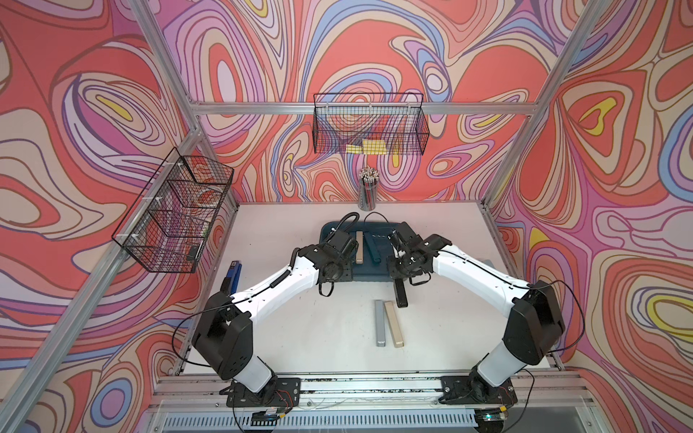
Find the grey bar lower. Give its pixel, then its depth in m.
(379, 305), 0.878 m
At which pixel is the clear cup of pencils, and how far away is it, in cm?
(368, 187), 109.3 cm
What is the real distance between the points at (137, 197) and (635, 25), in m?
1.259
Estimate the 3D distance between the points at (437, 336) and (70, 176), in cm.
101.1
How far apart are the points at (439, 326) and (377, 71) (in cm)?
85.5
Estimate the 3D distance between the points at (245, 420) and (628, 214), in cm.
110.1
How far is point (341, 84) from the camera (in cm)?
87.9
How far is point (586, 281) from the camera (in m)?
0.742
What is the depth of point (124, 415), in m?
0.649
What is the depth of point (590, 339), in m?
0.731
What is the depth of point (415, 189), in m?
1.211
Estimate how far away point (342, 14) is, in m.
0.743
